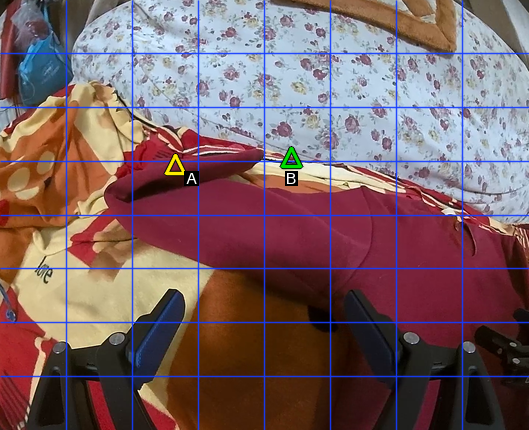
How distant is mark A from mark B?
20.2 centimetres
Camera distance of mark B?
35.8 centimetres
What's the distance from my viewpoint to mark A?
20.9 centimetres
